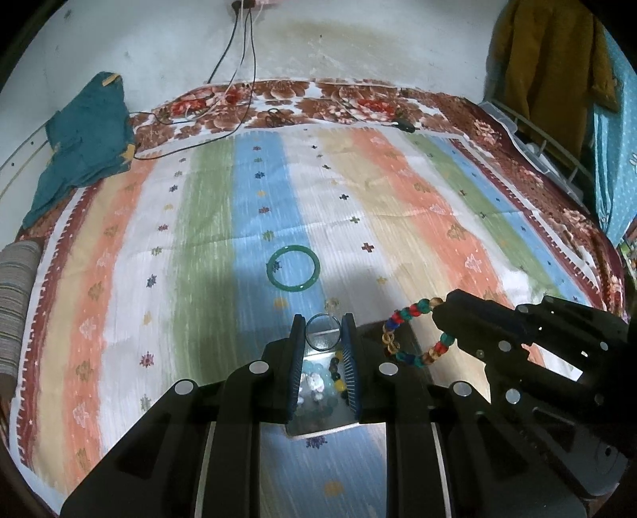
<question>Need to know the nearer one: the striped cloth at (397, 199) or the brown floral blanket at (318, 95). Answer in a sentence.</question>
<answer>The striped cloth is closer.</answer>
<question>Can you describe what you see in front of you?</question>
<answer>My black gripper is over a bed with a striped sheet scattered with small flowers, with a green bangle, a string of colourful beads and a small clear container near my jaws, and clothes around the edges.</answer>
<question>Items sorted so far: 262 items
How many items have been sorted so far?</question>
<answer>262 items.</answer>
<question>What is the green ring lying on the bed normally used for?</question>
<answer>It looks like a bangle, which is worn around the wrist as jewellery.</answer>
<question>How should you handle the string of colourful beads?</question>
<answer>Grip it gently and avoid pulling hard.</answer>
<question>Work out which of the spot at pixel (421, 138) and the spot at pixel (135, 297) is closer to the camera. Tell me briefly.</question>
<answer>Closer: the spot at pixel (135, 297)</answer>
